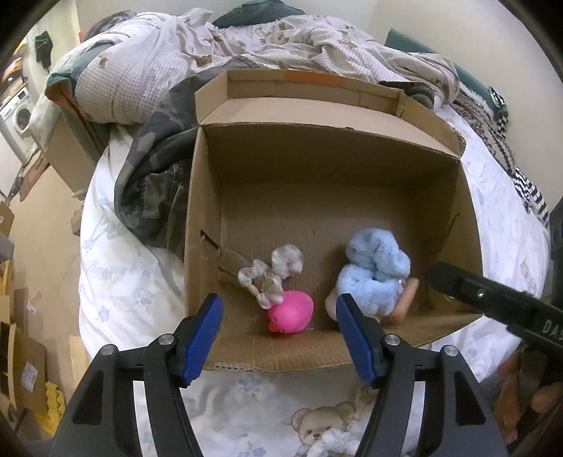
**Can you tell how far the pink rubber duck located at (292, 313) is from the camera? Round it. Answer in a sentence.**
From the lens, the pink rubber duck located at (292, 313) is about 19 centimeters away.

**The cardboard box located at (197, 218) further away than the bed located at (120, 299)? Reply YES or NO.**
NO

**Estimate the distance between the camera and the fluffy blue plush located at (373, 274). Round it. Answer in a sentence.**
The depth of the fluffy blue plush located at (373, 274) is 20 centimeters.

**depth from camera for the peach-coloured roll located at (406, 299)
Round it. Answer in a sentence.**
The peach-coloured roll located at (406, 299) lies at roughly 21 centimeters from the camera.

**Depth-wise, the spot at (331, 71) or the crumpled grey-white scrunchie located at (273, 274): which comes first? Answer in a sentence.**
Comparing the spot at (331, 71) with the crumpled grey-white scrunchie located at (273, 274), the nearer to the camera is the crumpled grey-white scrunchie located at (273, 274).

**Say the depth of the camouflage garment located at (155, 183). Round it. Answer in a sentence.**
The picture puts the camouflage garment located at (155, 183) at a depth of 22 centimeters.

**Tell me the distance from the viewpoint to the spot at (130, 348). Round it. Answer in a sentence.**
Measured from the camera, the spot at (130, 348) is 18 centimeters away.

